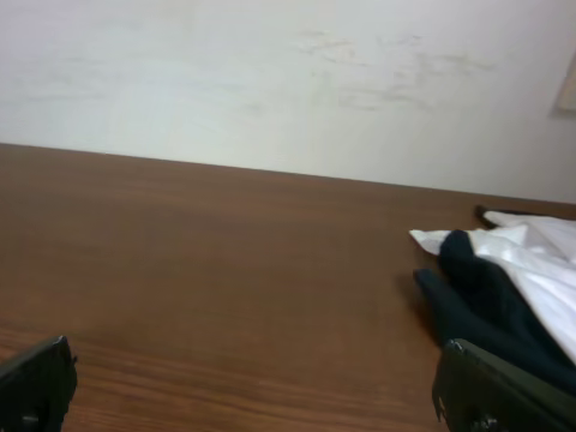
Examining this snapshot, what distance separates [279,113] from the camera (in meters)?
0.59

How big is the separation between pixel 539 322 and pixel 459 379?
0.27 metres

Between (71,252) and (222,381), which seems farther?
(71,252)

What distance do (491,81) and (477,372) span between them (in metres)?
0.58

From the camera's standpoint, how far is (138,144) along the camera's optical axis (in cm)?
61.5

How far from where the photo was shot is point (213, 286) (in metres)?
0.37

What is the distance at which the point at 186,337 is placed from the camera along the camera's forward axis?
313 millimetres

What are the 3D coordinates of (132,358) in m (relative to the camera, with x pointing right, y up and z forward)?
(-0.119, -0.109, 0.289)

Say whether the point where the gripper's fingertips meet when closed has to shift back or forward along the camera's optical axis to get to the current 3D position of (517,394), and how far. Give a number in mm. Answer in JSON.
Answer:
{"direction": "back", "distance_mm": 23}

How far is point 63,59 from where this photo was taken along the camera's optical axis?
1.820ft

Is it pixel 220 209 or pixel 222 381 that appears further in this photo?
pixel 220 209

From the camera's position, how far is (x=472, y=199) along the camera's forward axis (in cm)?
61.4

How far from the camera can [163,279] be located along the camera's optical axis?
0.37 m

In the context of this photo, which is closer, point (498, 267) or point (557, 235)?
point (498, 267)

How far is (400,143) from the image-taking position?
0.60 m

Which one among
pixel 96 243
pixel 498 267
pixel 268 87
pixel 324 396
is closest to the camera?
pixel 324 396

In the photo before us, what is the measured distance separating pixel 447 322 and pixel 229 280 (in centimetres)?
19.8

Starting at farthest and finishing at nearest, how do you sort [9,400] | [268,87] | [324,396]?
[268,87], [324,396], [9,400]

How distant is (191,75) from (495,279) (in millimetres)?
466

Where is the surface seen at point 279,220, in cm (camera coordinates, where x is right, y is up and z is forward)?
(-1.3, -0.5, 49.9)

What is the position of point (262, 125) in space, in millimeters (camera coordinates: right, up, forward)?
(-41, 139, 596)

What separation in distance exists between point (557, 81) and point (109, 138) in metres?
0.66

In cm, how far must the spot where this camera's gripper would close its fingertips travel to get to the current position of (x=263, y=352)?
22.9

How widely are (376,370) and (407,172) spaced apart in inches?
15.27

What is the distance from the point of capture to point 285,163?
0.62 meters

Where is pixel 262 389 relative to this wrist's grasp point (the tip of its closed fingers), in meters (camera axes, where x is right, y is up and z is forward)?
(-0.011, -0.091, 0.186)

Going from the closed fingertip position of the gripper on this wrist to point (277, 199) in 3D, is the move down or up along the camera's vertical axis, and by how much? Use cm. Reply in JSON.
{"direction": "up", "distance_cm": 5.7}
